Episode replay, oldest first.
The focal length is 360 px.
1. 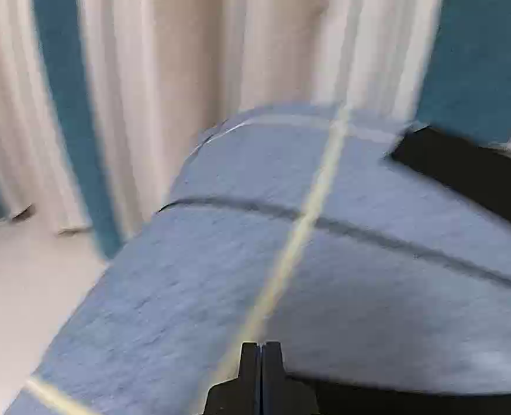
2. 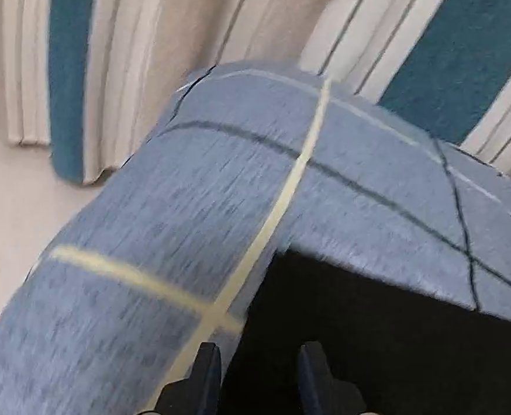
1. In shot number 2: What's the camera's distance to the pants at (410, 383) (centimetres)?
16.0
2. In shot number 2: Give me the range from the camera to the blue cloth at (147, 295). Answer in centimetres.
16.0
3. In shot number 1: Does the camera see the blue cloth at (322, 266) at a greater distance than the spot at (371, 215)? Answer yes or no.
no
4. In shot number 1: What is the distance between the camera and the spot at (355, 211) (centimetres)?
25.8
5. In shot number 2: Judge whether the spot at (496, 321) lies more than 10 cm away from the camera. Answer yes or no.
yes
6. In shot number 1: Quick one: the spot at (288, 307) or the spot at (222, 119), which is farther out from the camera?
spot at (222, 119)
